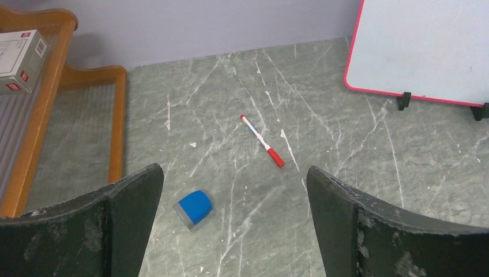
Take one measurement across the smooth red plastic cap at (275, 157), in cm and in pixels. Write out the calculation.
Physical size ≈ 3.9 cm
Opposite edges: (269, 149), (282, 166)
Size in pixels = √((282 - 269)² + (166 - 149)²) = 21 px
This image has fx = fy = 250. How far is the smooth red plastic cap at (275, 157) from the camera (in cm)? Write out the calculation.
Distance from the camera = focal length · physical size / size in pixels = 250 · 3.9 / 21 = 46.4 cm
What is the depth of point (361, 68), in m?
0.517
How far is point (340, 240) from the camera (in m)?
0.095
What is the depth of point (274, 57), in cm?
64.0
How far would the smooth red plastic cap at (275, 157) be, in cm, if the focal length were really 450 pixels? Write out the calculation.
Distance from the camera = focal length · physical size / size in pixels = 450 · 3.9 / 21 = 83.6 cm
